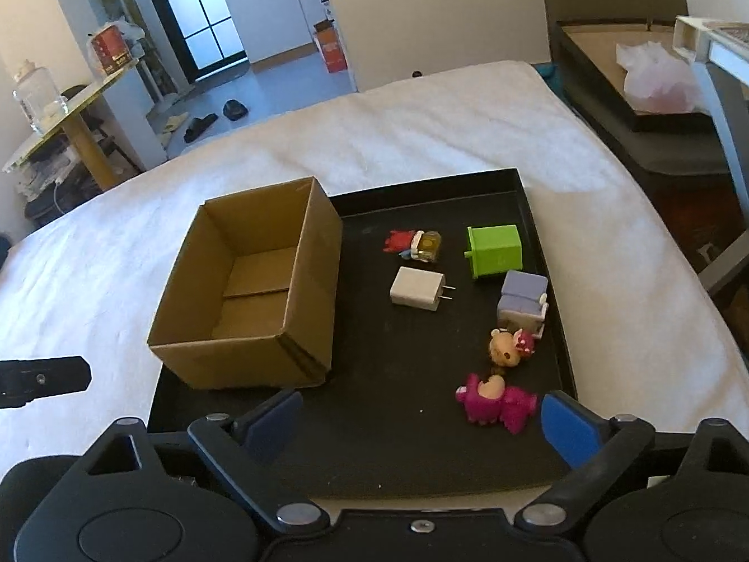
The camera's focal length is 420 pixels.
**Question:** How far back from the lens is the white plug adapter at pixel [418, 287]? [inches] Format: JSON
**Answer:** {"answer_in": 15.3}

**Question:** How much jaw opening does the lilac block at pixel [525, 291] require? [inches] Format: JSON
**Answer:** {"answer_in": 1.6}

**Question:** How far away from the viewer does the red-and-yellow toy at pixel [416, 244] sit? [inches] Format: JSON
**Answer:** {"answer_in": 16.3}

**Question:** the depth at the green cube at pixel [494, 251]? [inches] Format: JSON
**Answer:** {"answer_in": 14.5}

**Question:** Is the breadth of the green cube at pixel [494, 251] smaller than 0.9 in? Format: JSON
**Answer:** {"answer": false}

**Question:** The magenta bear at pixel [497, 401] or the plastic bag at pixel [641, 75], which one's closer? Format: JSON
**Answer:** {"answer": "magenta bear"}

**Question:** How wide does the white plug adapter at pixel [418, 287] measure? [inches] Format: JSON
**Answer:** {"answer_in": 1.9}

